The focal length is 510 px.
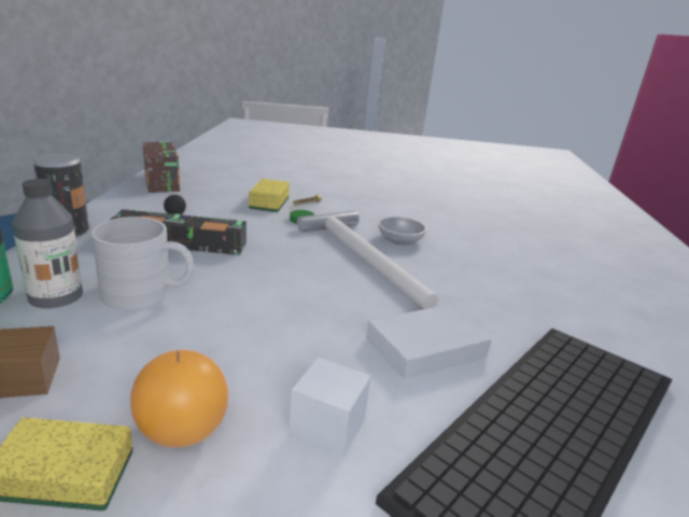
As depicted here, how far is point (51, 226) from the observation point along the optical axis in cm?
56.5

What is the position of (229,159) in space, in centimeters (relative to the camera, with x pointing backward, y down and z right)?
(-126.0, -24.6, -28.7)

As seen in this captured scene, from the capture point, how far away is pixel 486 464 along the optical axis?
443 millimetres

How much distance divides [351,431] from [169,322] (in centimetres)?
27.4

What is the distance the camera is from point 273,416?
1.586ft

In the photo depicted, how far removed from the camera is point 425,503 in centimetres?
39.7

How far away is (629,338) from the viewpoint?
2.230ft

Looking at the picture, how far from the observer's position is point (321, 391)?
0.44 meters

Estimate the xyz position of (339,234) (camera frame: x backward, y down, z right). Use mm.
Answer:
(-856, -40, -10)

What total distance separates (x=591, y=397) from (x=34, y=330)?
56.3 centimetres

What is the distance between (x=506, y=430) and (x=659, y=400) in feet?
0.60

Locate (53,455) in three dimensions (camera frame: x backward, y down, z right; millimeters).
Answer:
(-378, 151, -224)

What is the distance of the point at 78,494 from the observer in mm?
364

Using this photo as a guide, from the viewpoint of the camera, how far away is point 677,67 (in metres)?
2.19

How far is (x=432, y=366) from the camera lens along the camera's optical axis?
1.861 feet

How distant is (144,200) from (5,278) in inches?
15.17

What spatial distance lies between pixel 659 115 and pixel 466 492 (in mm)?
2353
